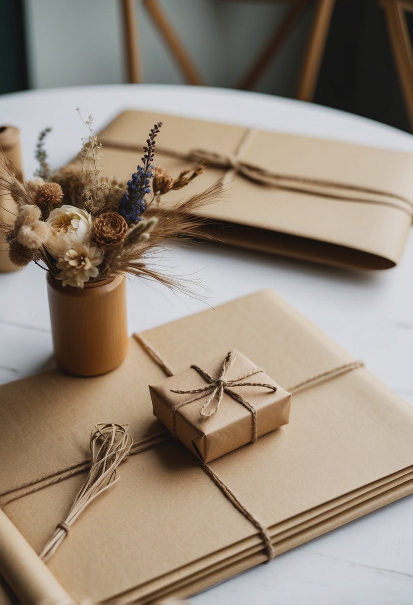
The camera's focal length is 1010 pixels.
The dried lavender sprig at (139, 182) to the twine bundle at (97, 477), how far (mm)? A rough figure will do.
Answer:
Looks like 212 millimetres.
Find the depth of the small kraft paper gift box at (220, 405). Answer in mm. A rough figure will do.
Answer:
Around 711 millimetres.
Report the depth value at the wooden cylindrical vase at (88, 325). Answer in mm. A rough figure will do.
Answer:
The wooden cylindrical vase at (88, 325) sits about 769 millimetres away.
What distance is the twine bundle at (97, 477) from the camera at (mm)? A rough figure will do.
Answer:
Looks like 706 millimetres.
